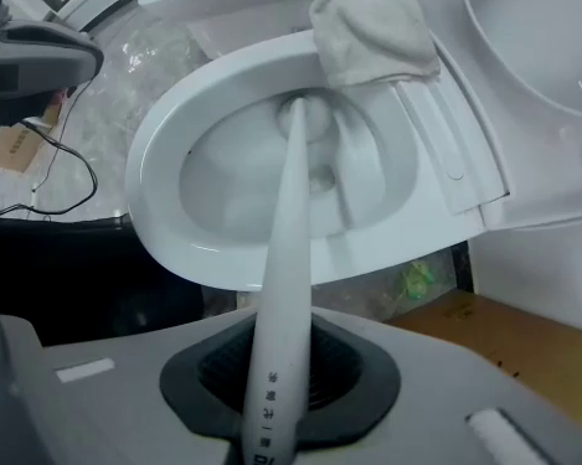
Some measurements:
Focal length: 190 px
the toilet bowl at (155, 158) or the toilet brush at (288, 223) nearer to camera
The toilet brush
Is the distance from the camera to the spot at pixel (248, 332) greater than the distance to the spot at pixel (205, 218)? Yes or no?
No
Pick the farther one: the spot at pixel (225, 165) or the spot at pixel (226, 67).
The spot at pixel (225, 165)
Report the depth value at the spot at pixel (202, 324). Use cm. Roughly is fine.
8 cm
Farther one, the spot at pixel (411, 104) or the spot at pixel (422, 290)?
The spot at pixel (422, 290)
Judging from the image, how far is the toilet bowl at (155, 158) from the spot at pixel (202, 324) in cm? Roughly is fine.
25 cm
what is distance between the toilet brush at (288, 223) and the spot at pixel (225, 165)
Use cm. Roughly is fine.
31 cm
